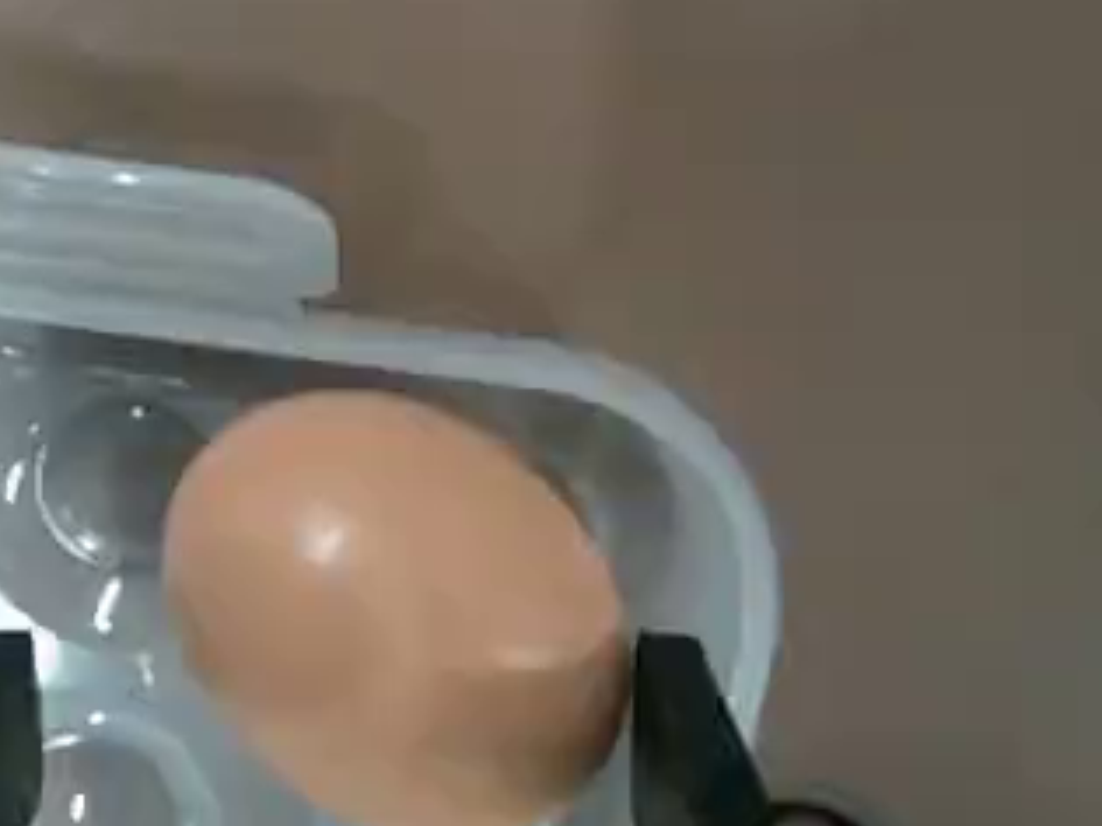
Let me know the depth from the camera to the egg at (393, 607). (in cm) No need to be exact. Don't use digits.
thirteen centimetres
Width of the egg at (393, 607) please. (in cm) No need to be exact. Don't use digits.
five centimetres
